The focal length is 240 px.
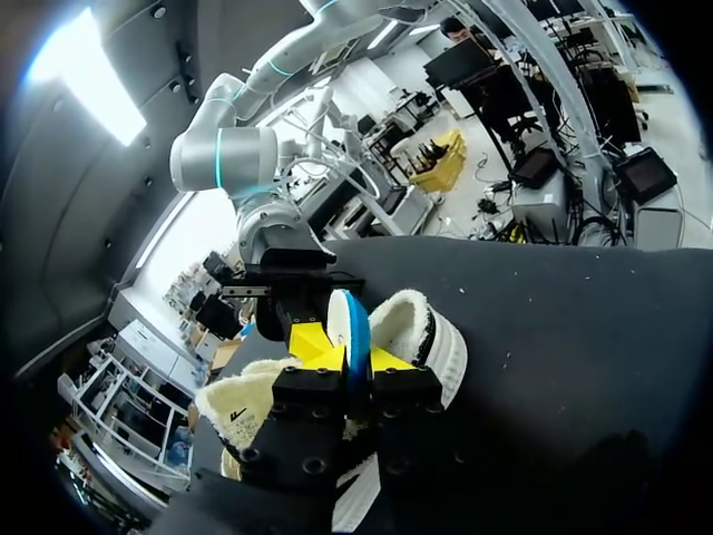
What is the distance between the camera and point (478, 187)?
166.9cm

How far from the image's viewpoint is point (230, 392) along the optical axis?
0.103 meters

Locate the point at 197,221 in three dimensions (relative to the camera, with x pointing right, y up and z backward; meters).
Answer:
(-3.169, 0.791, -3.810)

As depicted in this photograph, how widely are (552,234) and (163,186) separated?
5.188 m

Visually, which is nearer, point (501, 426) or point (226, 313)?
point (501, 426)

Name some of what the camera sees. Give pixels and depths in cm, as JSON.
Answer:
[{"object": "insole", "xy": [354, 318], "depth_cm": 10.6}]

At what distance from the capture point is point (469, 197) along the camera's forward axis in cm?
167.4

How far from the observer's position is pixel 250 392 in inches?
4.31

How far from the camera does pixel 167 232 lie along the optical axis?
3541mm

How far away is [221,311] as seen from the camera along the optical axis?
306.9 cm

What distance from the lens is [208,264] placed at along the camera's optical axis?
3.857 m

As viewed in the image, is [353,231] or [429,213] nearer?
[429,213]

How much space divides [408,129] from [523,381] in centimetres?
608.6

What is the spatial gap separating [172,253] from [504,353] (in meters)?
5.216

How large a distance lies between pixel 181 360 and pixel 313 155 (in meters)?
4.263

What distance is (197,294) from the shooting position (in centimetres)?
294.6

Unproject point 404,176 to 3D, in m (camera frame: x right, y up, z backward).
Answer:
(0.488, 0.896, -2.349)

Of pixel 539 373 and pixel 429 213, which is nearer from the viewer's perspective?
pixel 539 373
